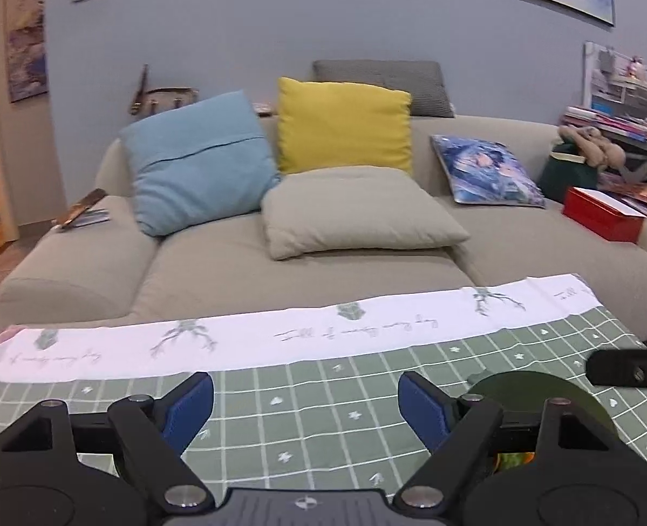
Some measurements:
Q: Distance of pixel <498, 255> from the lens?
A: 35.9 in
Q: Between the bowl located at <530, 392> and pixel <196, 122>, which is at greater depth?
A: Pixel <196, 122>
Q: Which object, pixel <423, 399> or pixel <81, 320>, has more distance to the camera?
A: Pixel <81, 320>
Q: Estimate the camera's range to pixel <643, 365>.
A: 5.0 in
